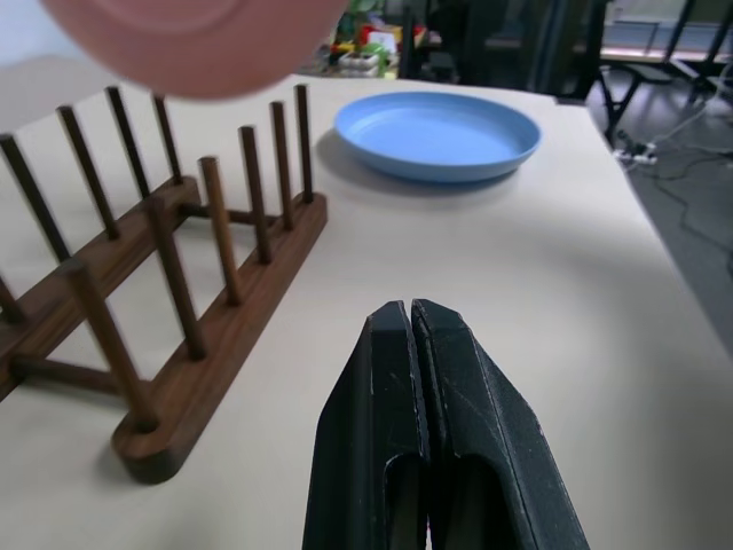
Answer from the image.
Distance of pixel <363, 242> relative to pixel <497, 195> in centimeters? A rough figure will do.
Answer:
13 centimetres
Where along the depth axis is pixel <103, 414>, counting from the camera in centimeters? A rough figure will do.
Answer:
20 centimetres
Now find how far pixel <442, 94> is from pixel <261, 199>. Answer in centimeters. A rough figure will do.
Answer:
35 centimetres
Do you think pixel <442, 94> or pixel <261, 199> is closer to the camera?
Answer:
pixel <261, 199>
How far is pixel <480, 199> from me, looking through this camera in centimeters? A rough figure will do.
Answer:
37 centimetres
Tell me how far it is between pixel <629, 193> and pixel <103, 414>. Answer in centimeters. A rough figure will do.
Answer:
41 centimetres
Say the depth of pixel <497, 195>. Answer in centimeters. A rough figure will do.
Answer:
37 centimetres
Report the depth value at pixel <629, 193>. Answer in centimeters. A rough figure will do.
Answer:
39 centimetres
